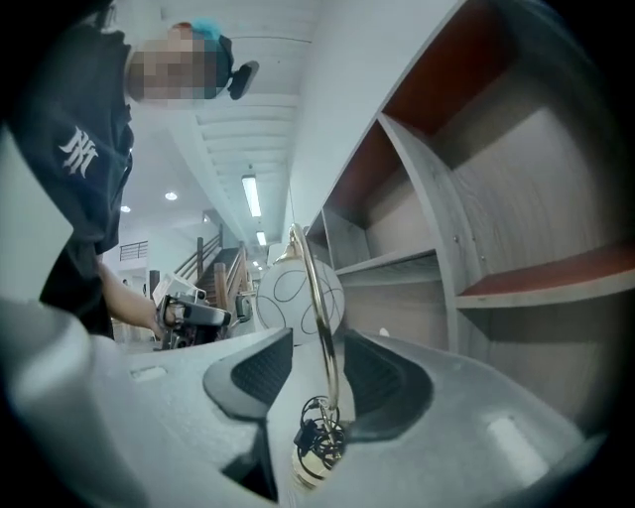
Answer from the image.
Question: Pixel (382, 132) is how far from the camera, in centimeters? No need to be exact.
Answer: Roughly 21 centimeters.

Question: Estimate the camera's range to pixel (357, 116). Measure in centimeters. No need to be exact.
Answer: Roughly 43 centimeters.

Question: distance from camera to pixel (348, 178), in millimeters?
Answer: Roughly 335 millimeters.

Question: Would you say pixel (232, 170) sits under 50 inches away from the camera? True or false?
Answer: False.

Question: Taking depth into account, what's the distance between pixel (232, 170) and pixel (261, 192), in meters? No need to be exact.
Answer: Roughly 0.80 meters.

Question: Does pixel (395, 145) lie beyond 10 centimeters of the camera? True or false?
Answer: True.

